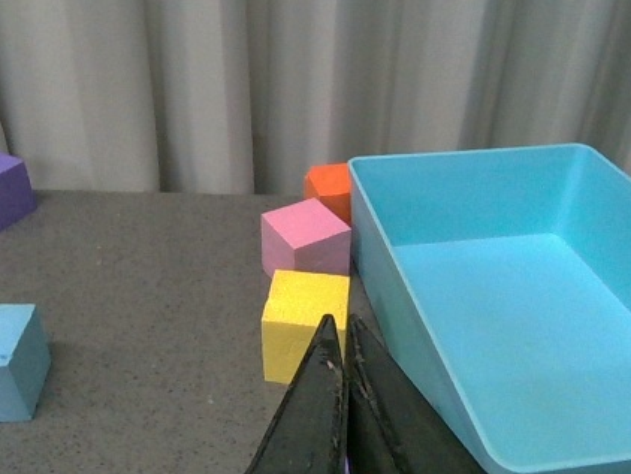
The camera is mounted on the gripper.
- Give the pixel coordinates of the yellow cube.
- column 298, row 316
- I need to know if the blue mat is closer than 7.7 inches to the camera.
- Not found
